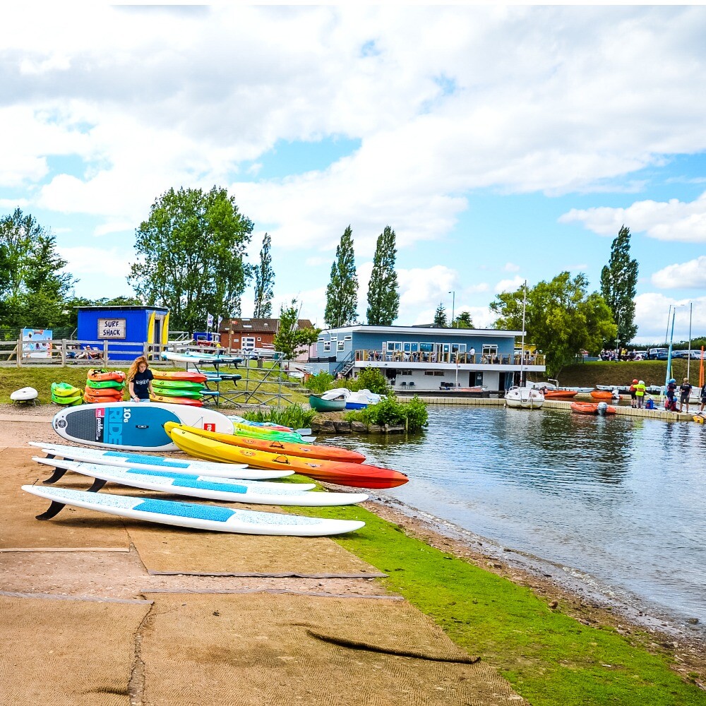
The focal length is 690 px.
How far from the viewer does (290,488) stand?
12320 millimetres

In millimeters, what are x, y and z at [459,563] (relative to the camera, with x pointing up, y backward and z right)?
(-2889, -9508, 1471)

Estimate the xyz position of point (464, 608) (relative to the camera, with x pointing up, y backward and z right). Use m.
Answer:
(-2.63, -7.09, 1.15)

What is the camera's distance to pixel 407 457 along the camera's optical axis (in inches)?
940

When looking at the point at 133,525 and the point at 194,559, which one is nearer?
the point at 194,559

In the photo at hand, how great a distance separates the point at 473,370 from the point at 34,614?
58.7 m

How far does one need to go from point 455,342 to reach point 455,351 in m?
0.95

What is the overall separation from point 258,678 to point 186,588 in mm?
1959

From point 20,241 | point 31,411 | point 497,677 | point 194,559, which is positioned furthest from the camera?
point 20,241

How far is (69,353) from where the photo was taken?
112ft

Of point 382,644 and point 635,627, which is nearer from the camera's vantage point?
point 382,644

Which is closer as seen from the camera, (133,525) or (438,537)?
(133,525)

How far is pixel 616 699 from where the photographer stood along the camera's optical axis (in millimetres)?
5344

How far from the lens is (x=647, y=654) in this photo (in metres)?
6.85

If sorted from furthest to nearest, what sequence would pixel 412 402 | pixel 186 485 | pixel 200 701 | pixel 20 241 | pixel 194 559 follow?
pixel 20 241 > pixel 412 402 > pixel 186 485 > pixel 194 559 > pixel 200 701

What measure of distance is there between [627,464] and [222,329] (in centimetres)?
5950

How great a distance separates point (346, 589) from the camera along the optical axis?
6980 millimetres

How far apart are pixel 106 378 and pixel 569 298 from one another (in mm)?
59164

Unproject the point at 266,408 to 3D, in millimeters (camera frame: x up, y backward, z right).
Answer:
(-2314, -28859, -3611)

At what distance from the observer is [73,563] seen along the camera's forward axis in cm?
700

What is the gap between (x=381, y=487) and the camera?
1548cm

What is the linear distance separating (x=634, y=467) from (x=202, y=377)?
15530mm

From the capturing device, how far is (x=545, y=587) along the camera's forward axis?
927 centimetres
